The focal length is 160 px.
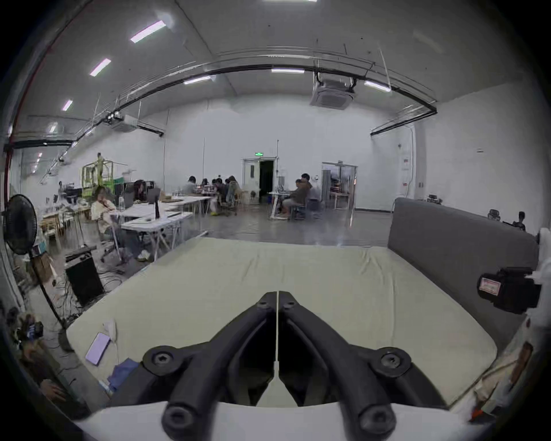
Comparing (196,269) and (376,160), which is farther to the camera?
(376,160)

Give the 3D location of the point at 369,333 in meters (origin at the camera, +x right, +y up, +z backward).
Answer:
(0.376, -0.453, -0.483)

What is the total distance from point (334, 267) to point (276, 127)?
7092 mm

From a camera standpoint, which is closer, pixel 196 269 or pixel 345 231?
pixel 196 269

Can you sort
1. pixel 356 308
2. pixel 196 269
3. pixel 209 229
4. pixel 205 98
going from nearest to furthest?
pixel 356 308, pixel 196 269, pixel 209 229, pixel 205 98

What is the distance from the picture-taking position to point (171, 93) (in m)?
4.908

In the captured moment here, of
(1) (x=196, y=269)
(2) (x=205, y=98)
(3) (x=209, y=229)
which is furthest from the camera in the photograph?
(2) (x=205, y=98)

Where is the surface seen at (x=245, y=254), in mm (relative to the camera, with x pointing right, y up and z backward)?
(-233, -256, -1231)

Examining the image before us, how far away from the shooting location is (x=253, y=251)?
1274mm

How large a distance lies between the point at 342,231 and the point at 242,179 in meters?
5.035

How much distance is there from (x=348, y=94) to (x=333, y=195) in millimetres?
4807

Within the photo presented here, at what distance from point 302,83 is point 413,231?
7.014 meters

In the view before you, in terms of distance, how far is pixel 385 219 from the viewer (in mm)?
5506

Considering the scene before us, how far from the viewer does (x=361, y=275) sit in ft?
3.048

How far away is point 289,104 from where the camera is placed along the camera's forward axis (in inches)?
244.73

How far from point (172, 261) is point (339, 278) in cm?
114.1

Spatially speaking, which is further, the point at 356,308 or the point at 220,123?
the point at 220,123

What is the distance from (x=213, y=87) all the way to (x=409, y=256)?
27.460 ft

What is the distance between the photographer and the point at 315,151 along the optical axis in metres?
6.685

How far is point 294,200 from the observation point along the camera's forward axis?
432.1 cm

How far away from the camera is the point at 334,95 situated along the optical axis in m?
3.022

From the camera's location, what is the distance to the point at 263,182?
7.284 m

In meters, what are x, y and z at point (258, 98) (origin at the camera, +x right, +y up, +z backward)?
(-0.804, 5.714, -6.207)
